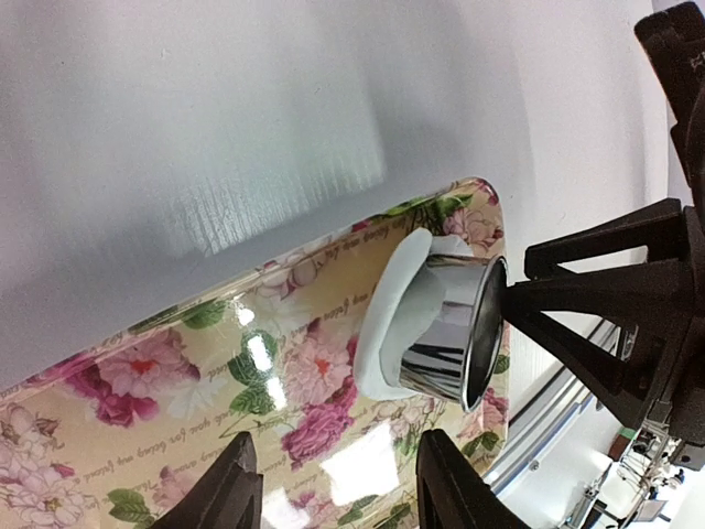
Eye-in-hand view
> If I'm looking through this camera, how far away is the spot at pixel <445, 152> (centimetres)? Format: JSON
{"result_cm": 16.2}
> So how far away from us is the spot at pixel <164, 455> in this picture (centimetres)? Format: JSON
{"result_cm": 11.9}
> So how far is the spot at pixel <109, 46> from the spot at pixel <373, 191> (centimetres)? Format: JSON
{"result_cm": 11.0}
